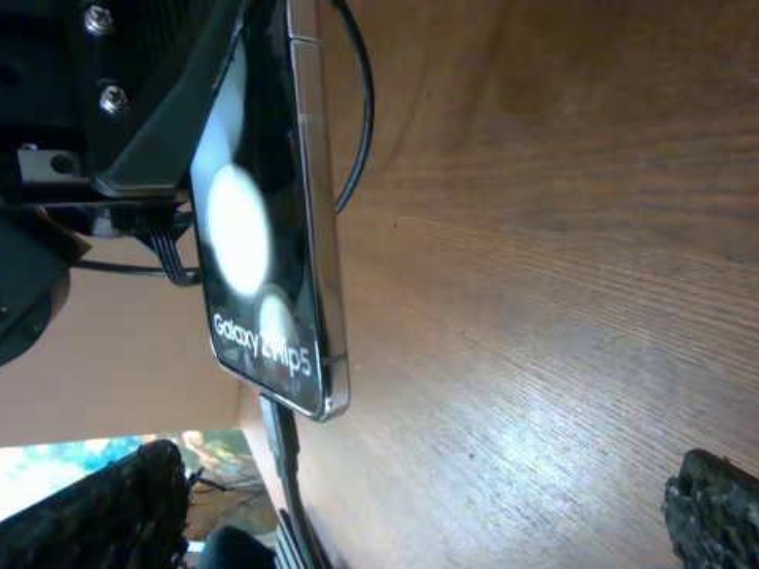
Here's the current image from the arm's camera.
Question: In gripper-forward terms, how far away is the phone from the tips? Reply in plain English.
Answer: Roughly 47 mm ahead of the tips.

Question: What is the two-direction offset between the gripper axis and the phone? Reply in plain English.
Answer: The move is 41 mm left and 40 mm up.

